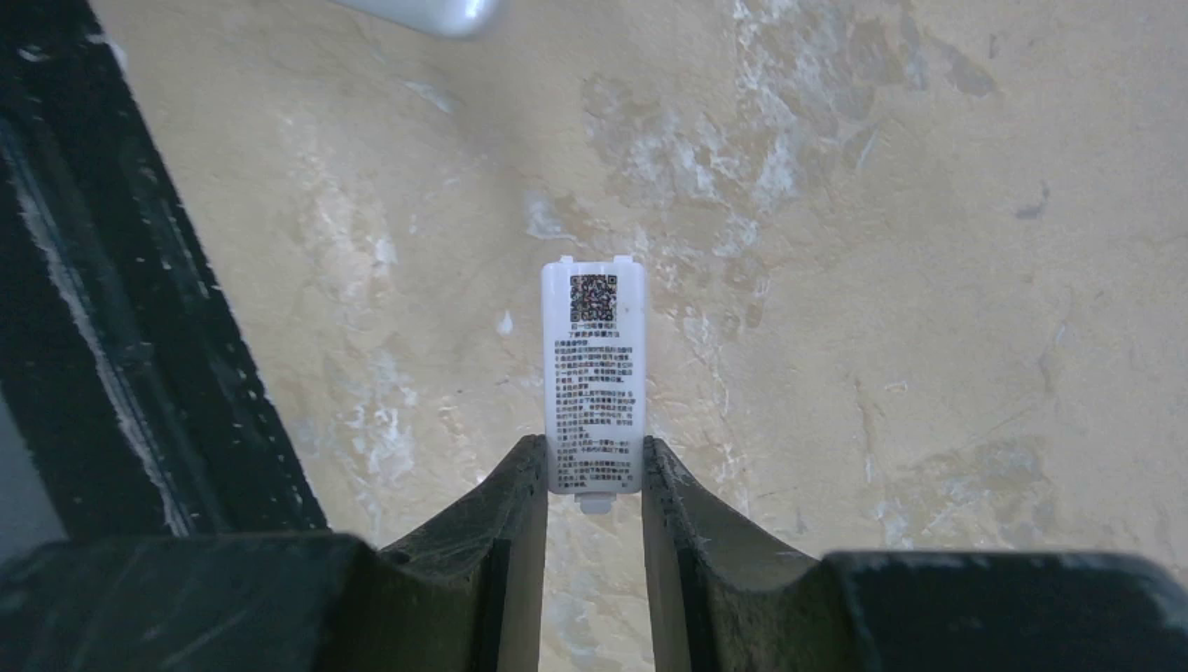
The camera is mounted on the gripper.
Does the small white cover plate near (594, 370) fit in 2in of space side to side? yes
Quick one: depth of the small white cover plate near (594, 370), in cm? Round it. 14cm
